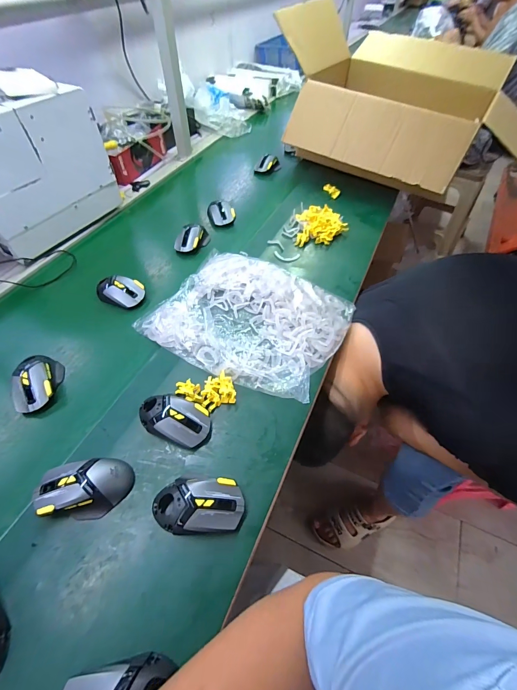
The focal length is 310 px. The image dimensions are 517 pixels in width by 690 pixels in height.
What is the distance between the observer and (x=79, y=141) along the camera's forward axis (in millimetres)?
704

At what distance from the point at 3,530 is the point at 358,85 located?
5.125 feet

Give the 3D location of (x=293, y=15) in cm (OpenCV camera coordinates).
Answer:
(9.8, -91.4, 87.1)

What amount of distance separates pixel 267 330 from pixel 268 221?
38.6 cm

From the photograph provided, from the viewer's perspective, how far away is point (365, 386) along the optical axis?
0.58m

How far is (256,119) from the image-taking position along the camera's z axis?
1.34 metres

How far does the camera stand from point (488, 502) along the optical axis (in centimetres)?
103.5

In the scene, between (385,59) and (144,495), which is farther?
(385,59)

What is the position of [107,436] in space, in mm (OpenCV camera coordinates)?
(-233, 141, 485)

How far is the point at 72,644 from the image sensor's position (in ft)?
1.19

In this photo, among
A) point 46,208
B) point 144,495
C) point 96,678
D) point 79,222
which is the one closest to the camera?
point 96,678

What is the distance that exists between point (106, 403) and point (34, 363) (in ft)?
0.46

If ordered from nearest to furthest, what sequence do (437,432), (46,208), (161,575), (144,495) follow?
(161,575)
(144,495)
(437,432)
(46,208)

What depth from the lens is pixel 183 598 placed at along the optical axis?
0.38 meters

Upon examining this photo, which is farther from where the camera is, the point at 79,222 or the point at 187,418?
the point at 79,222

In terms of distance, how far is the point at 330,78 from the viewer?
113.5 cm

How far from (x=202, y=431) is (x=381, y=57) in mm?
1368

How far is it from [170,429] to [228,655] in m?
0.26

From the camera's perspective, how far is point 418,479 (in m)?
0.66

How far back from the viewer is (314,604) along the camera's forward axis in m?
0.29

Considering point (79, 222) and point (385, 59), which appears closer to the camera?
point (79, 222)

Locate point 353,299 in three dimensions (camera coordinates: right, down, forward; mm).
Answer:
(206, -99, 683)

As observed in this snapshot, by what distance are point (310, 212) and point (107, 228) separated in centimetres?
54.2
